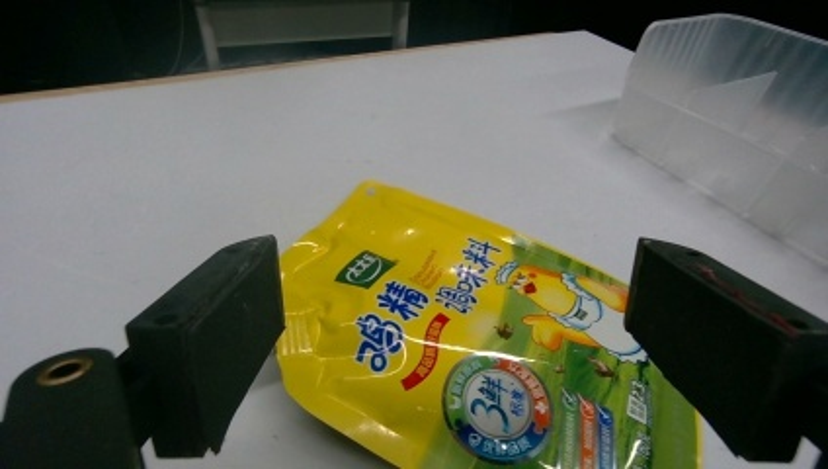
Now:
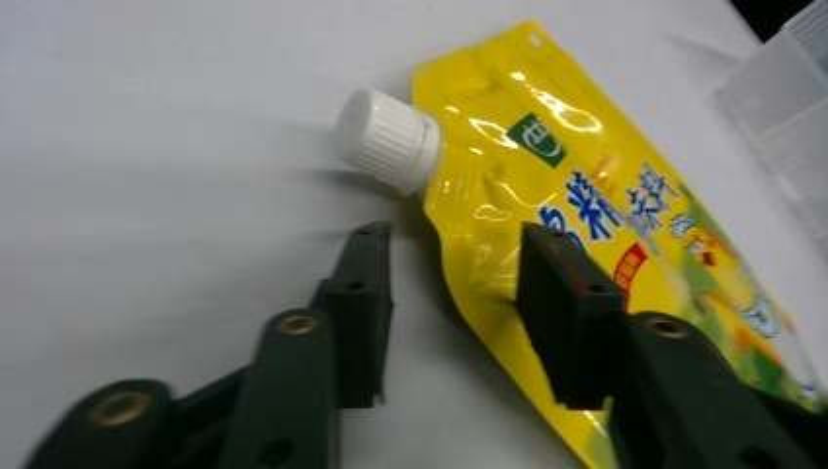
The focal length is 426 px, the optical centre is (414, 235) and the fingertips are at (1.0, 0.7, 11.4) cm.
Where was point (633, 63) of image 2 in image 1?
[517, 151]
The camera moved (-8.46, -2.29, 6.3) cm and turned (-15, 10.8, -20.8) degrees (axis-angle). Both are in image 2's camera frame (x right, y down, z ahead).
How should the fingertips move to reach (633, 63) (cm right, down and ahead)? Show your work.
Same point in image 1: (517, 151)
Lens distortion: small
Corrected for the turn = (517, 151) rotated by (15, -10.8, 20.8) degrees = (485, 65)
Shift in x = 485 − 633 = -148 px
Pixels from centre = 485 − 414 = 71 px
Depth = (focal length × move right − pixels from centre × move ahead) ÷ shift = (426 × (-8.46) − 71 × 6.3) ÷ (-148) = (-3603.96 − 447.3) ÷ (-148) = -4051.26 ÷ (-148) = 27.4 cm
Right of the camera ≈ 14.3 cm
Down from the camera ≈ -11.2 cm
Offset = (right, down, depth) − fingertips = (14.3, -11.2, 27.4) − (1.0, 0.7, 11.4) = (13.3, -11.9, 16.0) cm
Between the fingers? no
